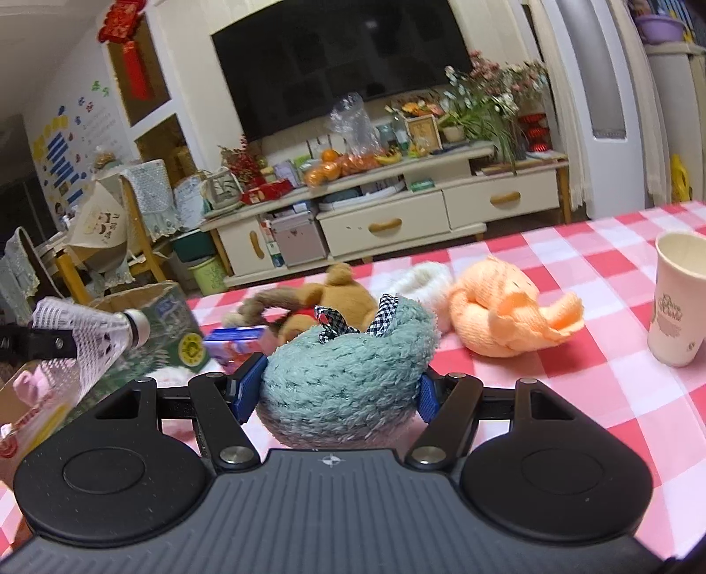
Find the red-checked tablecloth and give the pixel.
<596, 384>
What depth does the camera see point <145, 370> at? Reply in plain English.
Approximately 25.7cm.
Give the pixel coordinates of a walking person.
I don't see any walking person in this image.
